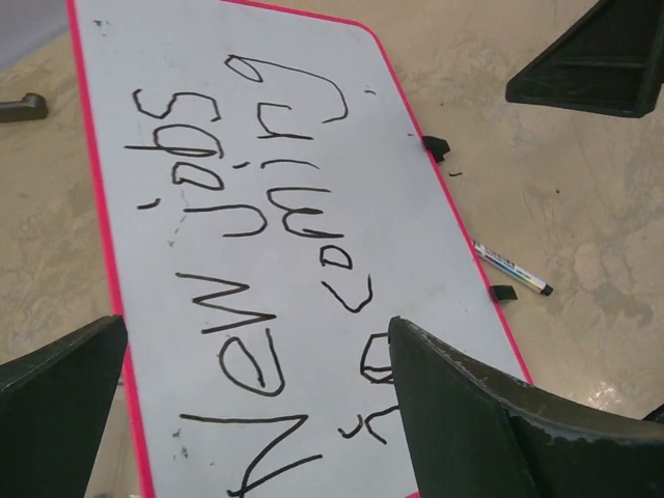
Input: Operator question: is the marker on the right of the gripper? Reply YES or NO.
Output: YES
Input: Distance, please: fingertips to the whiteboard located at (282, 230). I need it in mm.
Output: about 169 mm
